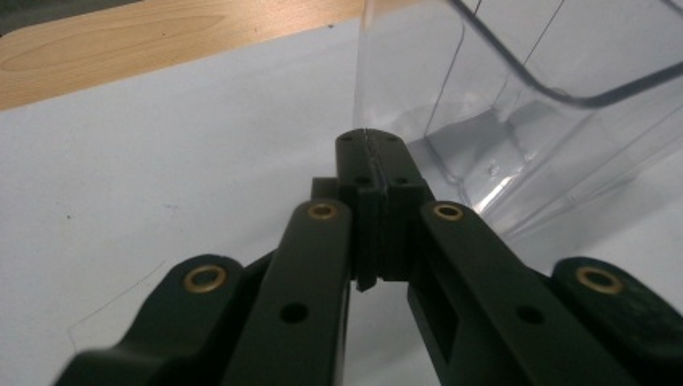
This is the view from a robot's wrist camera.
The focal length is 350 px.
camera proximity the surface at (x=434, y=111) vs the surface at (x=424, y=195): the surface at (x=424, y=195)
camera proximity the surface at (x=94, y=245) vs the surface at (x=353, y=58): the surface at (x=94, y=245)
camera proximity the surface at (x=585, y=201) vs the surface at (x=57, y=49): the surface at (x=585, y=201)
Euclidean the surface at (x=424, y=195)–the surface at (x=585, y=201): 111 mm
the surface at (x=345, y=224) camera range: 79 mm
